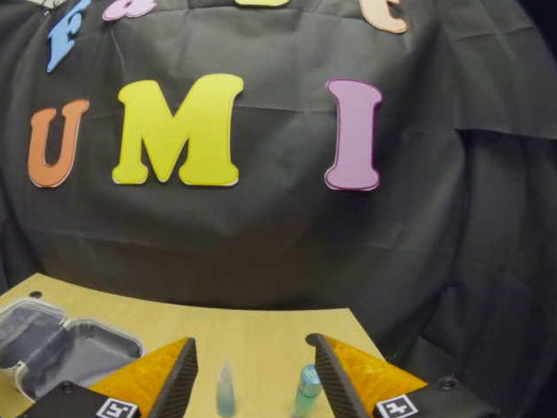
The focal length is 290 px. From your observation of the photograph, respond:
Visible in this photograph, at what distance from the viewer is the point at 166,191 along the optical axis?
0.669m

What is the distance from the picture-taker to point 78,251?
2.256ft

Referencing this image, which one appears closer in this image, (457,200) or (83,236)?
(83,236)

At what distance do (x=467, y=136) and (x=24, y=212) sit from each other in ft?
5.294

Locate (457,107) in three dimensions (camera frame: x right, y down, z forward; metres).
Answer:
(0.644, -0.411, 0.767)

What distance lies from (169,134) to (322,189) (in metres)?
0.423

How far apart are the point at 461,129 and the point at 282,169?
2.253 ft

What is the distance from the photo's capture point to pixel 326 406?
0.364m

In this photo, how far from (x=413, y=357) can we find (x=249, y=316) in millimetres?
761

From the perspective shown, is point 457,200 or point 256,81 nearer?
point 256,81

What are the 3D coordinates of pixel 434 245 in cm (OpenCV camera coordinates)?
(51.0, 12.9, 78.7)

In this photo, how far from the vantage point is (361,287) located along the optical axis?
0.767 m

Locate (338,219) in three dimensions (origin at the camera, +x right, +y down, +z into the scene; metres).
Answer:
(0.155, 0.032, 0.704)

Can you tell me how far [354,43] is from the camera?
2.149 feet

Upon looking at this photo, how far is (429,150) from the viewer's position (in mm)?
744

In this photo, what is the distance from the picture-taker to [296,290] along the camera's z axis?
0.738 m

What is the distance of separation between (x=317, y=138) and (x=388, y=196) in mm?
273

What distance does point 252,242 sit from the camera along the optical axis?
2.256 ft

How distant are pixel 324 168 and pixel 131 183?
0.511 m

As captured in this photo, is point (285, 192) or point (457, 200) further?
point (457, 200)

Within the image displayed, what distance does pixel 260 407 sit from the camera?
35.6 cm
